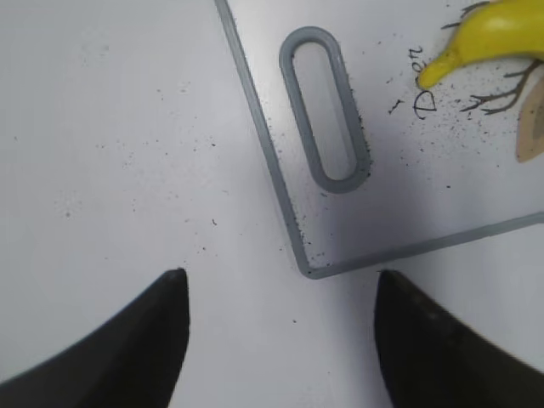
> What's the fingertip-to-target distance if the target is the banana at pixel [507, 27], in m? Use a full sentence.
The distance separating the banana at pixel [507, 27] from the fingertips is 0.212 metres.
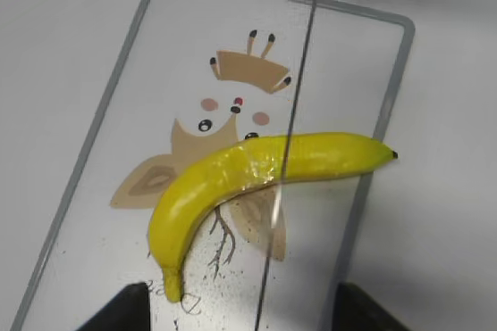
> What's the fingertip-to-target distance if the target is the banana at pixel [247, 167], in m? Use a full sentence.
The distance separating the banana at pixel [247, 167] from the fingertips is 0.190 metres.
